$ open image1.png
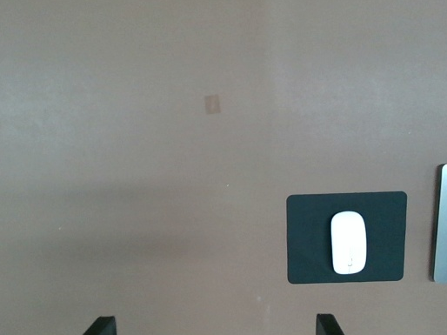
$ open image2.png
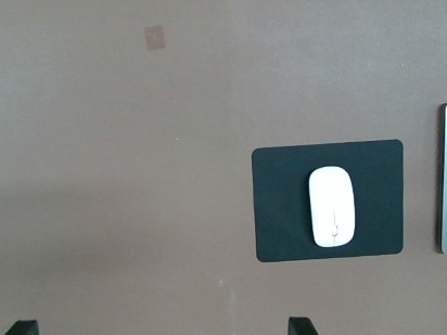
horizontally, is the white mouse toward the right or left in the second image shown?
Right.
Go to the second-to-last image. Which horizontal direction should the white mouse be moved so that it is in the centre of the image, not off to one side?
Left.
